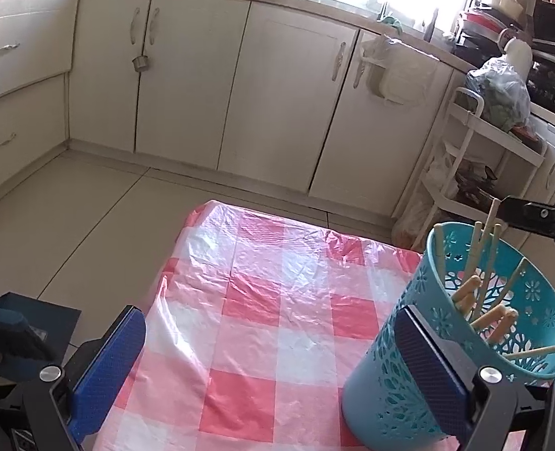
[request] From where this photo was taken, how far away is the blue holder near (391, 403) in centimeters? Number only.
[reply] 16.4
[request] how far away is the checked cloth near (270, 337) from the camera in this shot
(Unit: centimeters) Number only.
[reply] 26.7
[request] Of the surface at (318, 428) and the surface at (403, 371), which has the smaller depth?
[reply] surface at (403, 371)
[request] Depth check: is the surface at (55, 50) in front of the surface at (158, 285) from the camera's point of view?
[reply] No.
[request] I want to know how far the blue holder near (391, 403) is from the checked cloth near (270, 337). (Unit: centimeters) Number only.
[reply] 13.0
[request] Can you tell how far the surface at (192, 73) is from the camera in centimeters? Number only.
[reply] 98.2
